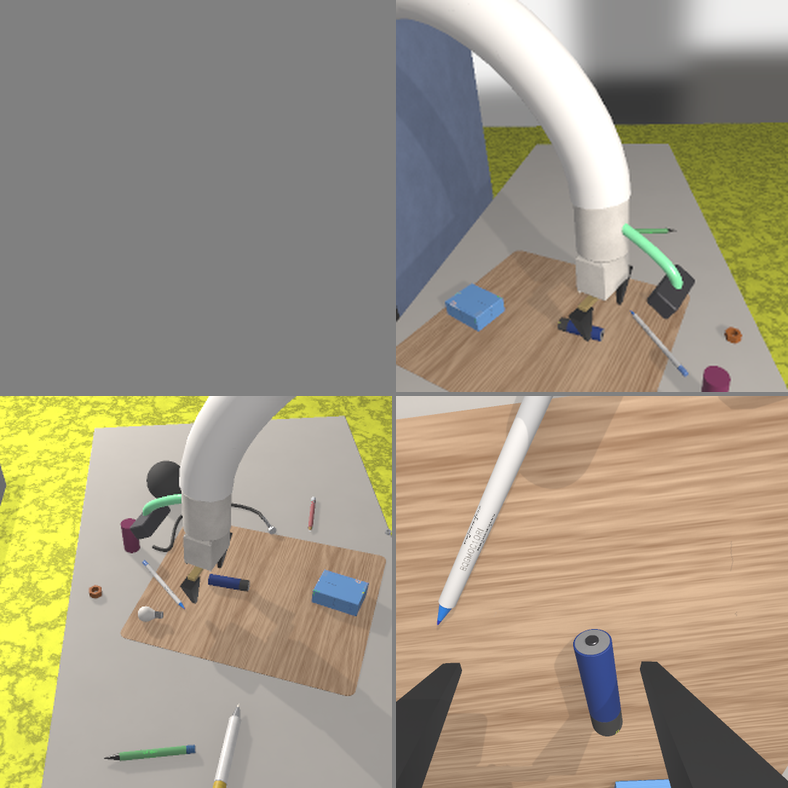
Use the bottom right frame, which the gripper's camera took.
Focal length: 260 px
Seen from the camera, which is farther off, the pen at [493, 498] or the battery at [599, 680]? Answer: the battery
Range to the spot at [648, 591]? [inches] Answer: 4.8 in
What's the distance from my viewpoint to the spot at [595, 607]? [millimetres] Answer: 123 mm
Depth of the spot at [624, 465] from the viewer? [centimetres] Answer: 9.2 cm
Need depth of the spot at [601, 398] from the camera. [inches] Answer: 3.2 in
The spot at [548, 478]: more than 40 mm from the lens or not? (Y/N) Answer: Y
